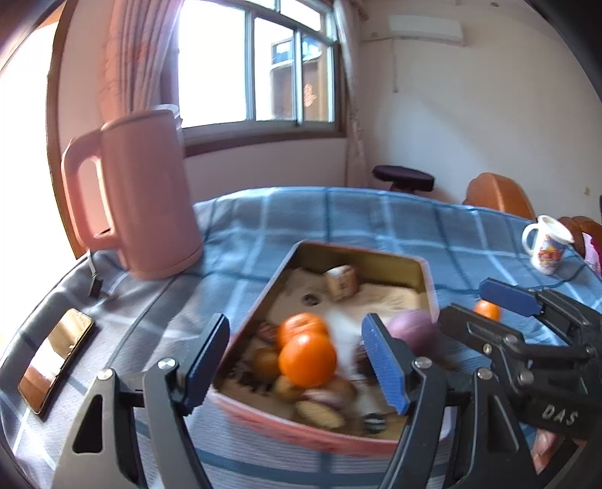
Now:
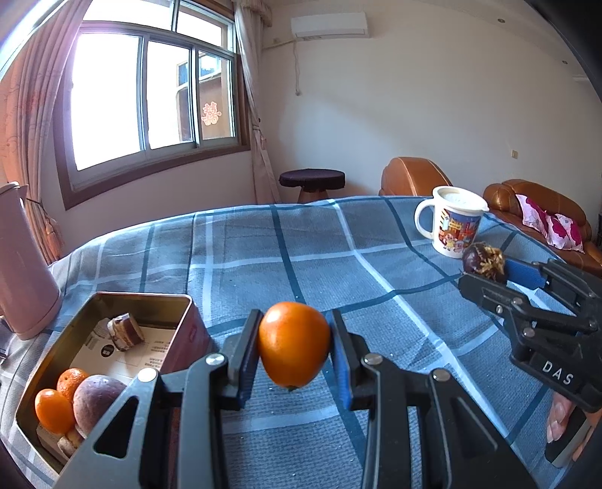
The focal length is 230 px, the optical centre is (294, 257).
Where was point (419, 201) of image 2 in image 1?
[526, 223]
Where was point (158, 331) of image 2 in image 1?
[364, 285]
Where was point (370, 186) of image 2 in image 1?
[455, 194]
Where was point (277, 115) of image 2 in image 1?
[373, 108]
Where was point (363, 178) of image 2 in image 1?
[449, 185]
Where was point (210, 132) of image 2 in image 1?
[307, 114]
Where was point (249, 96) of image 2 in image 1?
[349, 85]
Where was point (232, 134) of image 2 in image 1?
[330, 120]
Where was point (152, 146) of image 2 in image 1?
[257, 117]
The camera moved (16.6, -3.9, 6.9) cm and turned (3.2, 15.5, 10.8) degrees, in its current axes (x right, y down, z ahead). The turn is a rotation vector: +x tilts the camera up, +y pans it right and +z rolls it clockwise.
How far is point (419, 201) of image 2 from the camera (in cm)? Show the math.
Match in image 1: (526, 223)
Lens distortion: too large to triangulate
Estimated depth ≈ 39.4 cm
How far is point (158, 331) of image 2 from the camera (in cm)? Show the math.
Match in image 1: (364, 285)
Lens distortion: too large to triangulate
Estimated depth ≈ 20.8 cm
